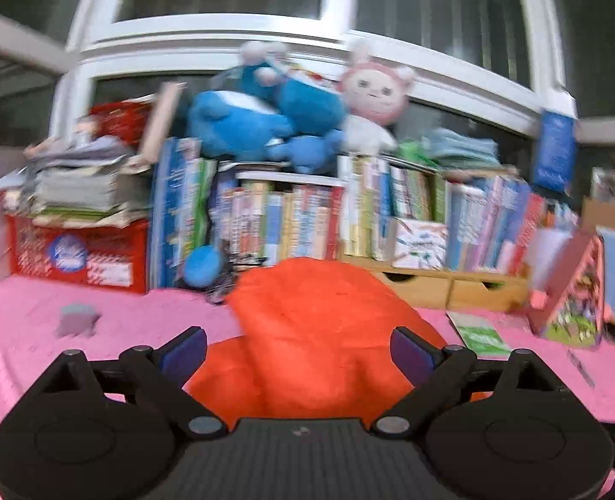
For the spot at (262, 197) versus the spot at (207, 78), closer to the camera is the spot at (262, 197).
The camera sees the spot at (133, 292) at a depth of 52.6cm.
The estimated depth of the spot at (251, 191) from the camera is 57.7cm.
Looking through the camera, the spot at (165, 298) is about 53.1cm away.
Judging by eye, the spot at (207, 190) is 55.1cm from the camera.
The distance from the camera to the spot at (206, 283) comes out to 53.3cm.
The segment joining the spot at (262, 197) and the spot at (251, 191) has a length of 2.5cm.
